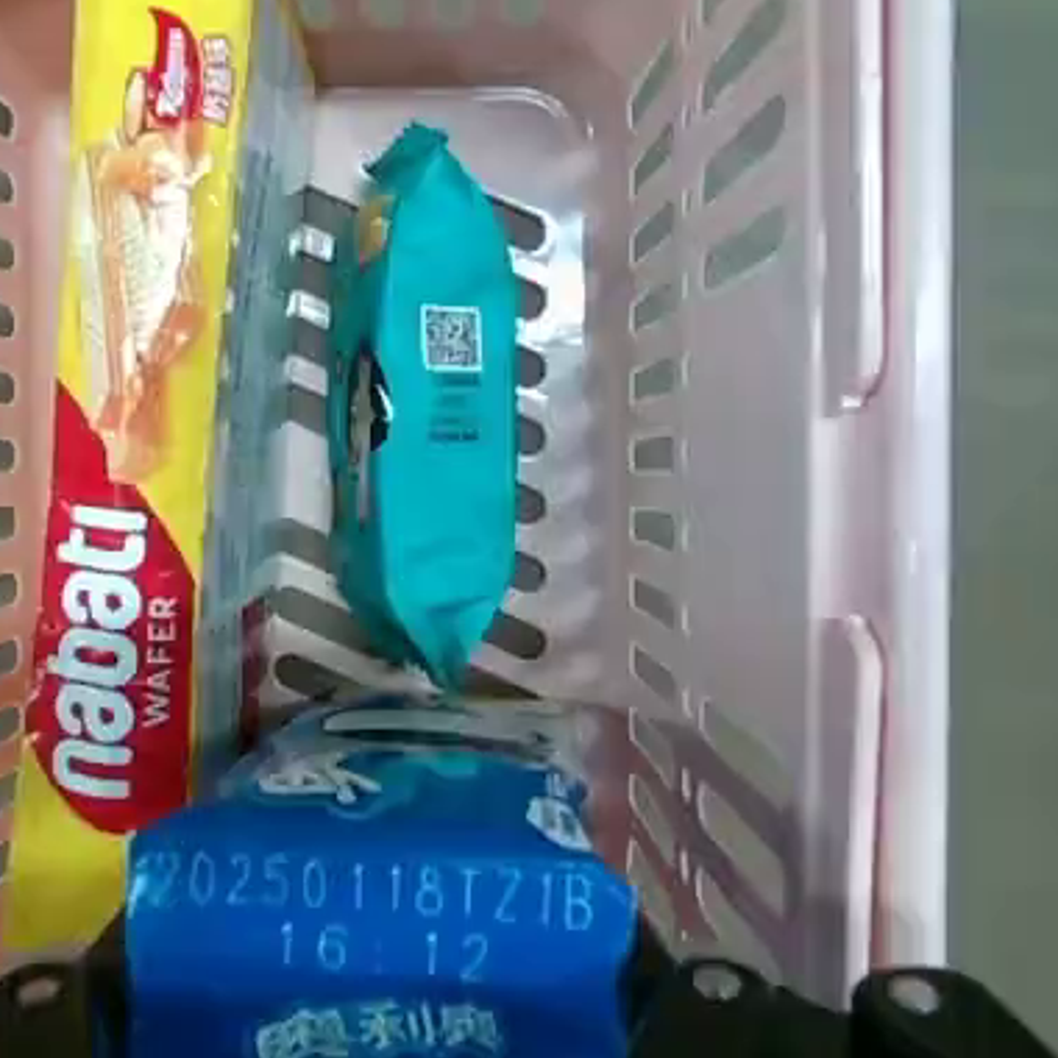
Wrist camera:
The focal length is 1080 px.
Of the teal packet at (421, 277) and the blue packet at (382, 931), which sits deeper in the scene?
The teal packet.
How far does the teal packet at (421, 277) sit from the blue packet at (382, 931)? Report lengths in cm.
15.4 cm.
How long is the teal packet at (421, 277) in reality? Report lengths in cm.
11.9 cm.
